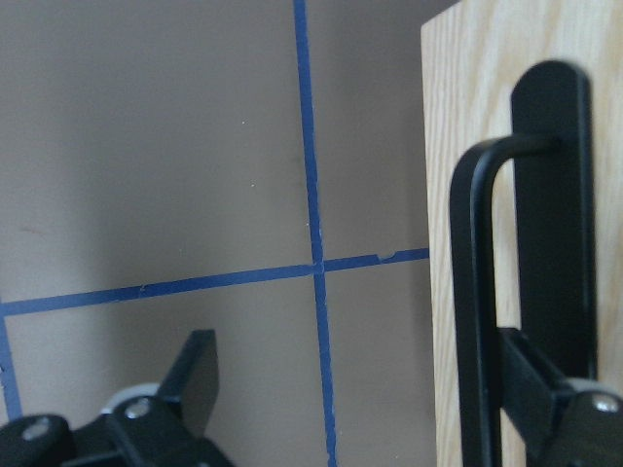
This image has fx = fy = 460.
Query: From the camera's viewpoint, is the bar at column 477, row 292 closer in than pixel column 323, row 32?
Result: Yep
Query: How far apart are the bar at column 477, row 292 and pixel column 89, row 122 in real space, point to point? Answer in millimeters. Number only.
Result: 296
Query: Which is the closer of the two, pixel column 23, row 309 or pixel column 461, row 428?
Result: pixel column 461, row 428
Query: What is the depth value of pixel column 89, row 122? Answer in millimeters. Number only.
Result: 320
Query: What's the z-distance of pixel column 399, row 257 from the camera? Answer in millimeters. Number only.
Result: 395
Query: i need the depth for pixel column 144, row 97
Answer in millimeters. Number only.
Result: 328
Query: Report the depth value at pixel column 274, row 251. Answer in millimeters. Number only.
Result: 366
